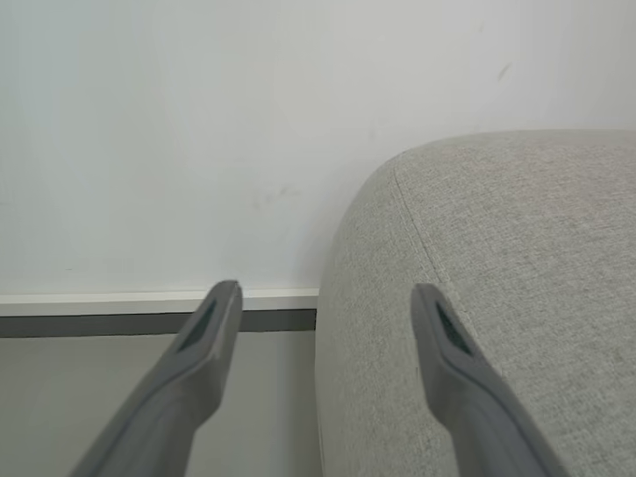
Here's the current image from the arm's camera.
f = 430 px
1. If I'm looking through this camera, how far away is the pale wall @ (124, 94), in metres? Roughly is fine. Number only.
0.40
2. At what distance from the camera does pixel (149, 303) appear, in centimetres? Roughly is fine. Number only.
52
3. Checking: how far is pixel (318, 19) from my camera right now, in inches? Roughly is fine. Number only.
15
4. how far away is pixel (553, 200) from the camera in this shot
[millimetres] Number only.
203
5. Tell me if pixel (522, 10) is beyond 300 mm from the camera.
yes
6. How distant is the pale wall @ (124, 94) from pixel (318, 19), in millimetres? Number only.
185
